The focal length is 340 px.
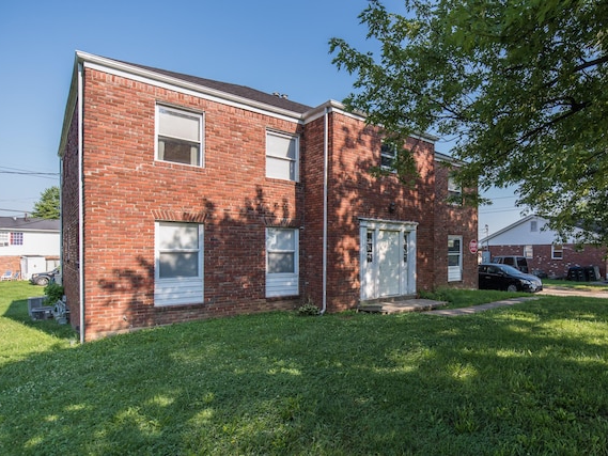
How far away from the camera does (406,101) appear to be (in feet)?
20.0

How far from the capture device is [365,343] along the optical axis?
5.84 meters

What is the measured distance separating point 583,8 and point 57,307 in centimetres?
1325

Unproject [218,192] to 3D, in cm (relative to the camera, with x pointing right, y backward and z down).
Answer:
(-219, -889, -91)

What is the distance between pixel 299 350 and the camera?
18.1ft

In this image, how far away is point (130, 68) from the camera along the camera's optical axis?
7639mm

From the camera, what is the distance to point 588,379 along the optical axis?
3.89 meters

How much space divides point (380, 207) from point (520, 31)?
7550 mm

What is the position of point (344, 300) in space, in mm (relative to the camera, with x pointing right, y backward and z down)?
(1167, -9804, 2073)

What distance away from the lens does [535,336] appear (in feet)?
19.6

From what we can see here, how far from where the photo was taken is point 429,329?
669 centimetres

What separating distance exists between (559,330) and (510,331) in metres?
0.93

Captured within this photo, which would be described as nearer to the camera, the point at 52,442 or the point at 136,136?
the point at 52,442

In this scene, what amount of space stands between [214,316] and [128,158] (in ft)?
13.9

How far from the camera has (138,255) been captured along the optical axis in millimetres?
7790

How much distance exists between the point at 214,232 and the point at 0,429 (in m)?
5.61

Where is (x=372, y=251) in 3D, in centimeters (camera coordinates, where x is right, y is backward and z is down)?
(213, -1064, 73)

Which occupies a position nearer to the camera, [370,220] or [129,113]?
[129,113]

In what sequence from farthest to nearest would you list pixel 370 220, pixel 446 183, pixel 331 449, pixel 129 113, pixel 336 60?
pixel 446 183 → pixel 370 220 → pixel 129 113 → pixel 336 60 → pixel 331 449

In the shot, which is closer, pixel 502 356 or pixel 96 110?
pixel 502 356

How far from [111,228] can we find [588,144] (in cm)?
859

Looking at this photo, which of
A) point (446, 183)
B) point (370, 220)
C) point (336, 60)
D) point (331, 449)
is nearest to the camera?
point (331, 449)

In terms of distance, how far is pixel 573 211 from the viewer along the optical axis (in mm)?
10696
